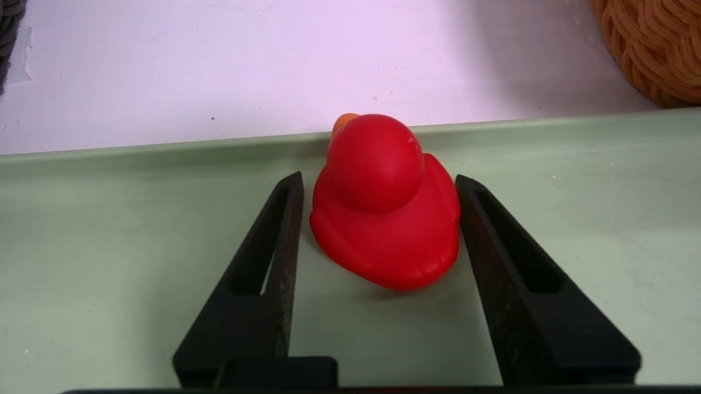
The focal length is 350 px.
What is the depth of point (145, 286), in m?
0.120
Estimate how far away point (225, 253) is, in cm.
12.3
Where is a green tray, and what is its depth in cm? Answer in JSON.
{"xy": [127, 219], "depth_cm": 12.8}
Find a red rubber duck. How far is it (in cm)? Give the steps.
Location: (385, 207)
Opposite edges: (367, 280), (413, 134)
Span in pixels = √((413 - 367)² + (280 - 134)²) = 153 px
True span ≈ 4.5 cm
Depth = focal length × true span / span in pixels = 350 × 4.5 / 153 = 10.3 cm
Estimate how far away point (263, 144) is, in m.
0.126
